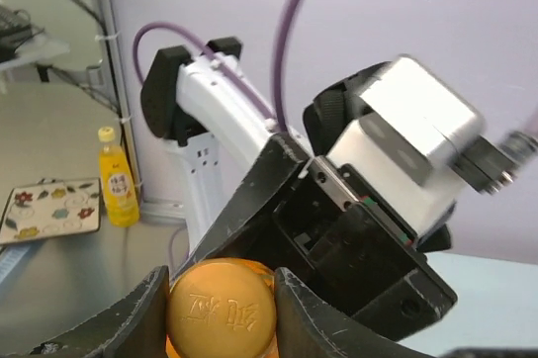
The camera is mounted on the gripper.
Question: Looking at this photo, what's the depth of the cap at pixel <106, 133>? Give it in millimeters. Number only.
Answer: 737

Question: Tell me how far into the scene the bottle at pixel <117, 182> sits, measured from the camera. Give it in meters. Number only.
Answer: 0.783

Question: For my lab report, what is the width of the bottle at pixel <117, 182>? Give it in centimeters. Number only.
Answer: 5.9

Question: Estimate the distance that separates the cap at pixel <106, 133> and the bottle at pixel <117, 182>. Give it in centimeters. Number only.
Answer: 10.1

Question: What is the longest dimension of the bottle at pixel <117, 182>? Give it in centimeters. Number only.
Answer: 22.0

